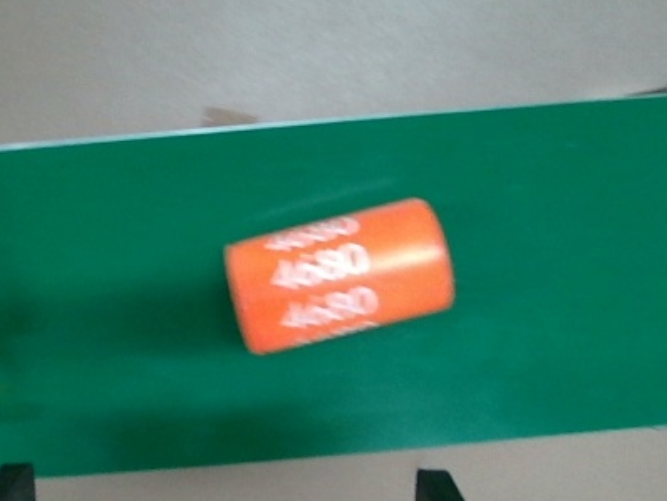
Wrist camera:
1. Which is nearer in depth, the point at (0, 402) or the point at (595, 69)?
the point at (0, 402)
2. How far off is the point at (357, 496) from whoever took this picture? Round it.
37 cm
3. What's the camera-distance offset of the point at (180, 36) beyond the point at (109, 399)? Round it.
5 cm
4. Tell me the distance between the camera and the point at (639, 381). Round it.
30 cm
